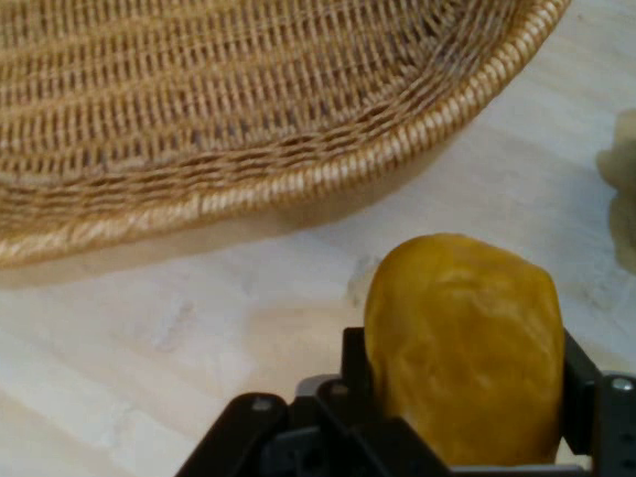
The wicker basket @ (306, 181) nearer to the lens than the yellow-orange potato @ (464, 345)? no
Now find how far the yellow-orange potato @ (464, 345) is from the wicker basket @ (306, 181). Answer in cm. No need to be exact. Around 8 cm.
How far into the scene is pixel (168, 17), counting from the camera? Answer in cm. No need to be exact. It's about 30 cm away.
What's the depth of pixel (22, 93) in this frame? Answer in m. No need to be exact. 0.31 m.
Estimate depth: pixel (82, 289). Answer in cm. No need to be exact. About 29 cm from the camera.
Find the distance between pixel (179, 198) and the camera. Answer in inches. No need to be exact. Somewhere near 8 in.
